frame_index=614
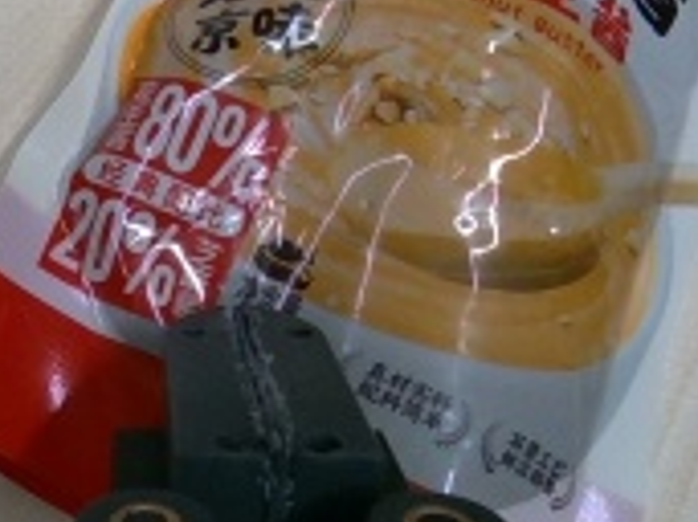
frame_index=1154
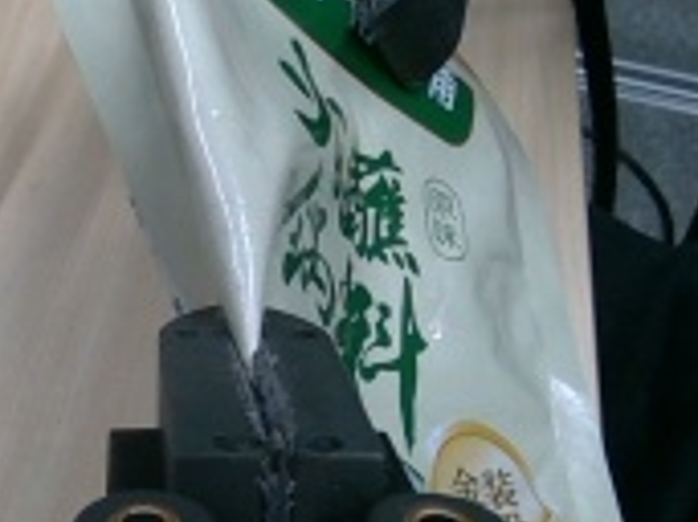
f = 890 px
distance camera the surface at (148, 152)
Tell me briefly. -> The depth at the surface at (148, 152) is 111 mm.
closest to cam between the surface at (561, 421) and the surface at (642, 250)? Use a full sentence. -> Comparing how far the surface at (561, 421) and the surface at (642, 250) are from the camera, the nearer is the surface at (561, 421).
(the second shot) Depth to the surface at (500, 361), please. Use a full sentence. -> Relative to the camera, the surface at (500, 361) sits at a depth of 212 mm.
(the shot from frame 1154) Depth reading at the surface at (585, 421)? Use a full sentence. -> The distance between the lens and the surface at (585, 421) is 246 mm.
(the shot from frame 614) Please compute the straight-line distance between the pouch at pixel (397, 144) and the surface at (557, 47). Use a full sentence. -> Between the pouch at pixel (397, 144) and the surface at (557, 47), the distance is 28 mm.
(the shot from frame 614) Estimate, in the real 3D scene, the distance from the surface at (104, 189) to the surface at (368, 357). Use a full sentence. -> A string stretched from the surface at (104, 189) to the surface at (368, 357) would measure 38 mm.
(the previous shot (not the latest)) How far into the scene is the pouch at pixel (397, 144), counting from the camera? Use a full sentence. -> The camera sees the pouch at pixel (397, 144) at a depth of 113 mm.
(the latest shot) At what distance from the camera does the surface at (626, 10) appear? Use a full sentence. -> The distance from the camera to the surface at (626, 10) is 1538 mm.
